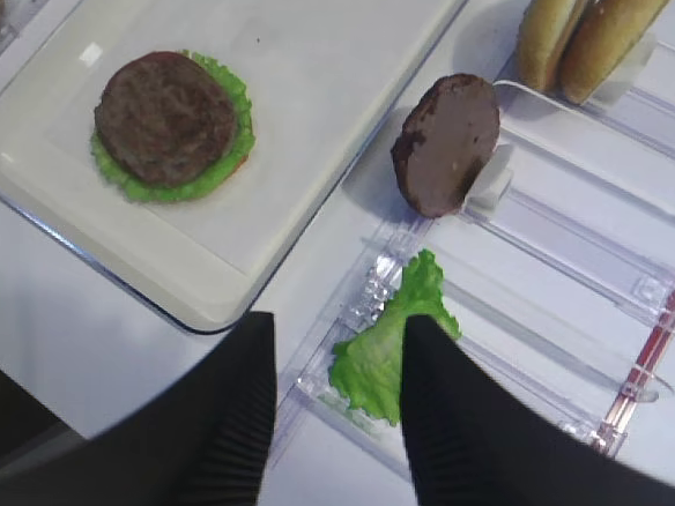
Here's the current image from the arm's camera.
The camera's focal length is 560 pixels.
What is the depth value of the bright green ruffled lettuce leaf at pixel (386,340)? 308 mm
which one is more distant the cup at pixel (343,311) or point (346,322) can't see any cup
